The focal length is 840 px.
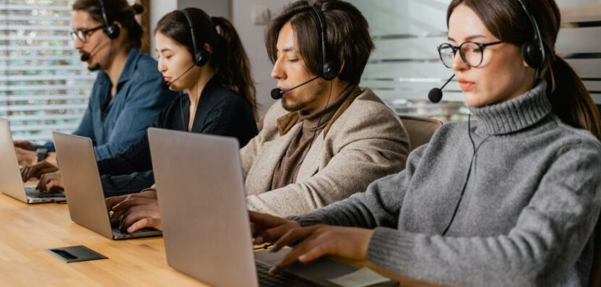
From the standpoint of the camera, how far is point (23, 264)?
1.39 metres

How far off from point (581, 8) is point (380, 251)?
150 cm

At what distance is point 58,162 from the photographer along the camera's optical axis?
71.6 inches

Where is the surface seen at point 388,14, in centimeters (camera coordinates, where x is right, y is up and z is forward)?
(35, 51, 333)

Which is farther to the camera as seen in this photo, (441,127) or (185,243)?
(441,127)

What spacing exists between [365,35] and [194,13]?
2.42 feet

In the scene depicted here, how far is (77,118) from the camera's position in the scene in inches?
160

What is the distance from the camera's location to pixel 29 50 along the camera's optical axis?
155 inches

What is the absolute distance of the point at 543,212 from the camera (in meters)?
1.13

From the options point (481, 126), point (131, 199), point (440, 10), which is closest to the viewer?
point (481, 126)

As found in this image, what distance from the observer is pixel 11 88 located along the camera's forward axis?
3899 millimetres

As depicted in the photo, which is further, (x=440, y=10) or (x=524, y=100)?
(x=440, y=10)

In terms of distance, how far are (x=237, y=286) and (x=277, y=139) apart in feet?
3.45

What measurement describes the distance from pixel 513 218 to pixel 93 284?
63cm

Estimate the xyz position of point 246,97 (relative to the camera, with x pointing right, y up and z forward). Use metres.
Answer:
(-0.17, 0.14, 2.60)

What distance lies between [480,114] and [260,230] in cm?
40

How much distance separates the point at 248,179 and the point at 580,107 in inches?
39.7

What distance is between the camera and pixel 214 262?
114cm

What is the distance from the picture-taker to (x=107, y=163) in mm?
2630

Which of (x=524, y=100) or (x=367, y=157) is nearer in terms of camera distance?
(x=524, y=100)

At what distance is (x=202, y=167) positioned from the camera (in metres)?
1.09

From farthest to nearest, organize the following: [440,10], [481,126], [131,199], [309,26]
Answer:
1. [440,10]
2. [309,26]
3. [131,199]
4. [481,126]

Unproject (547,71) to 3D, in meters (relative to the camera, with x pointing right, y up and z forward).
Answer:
(0.40, 0.12, 1.35)
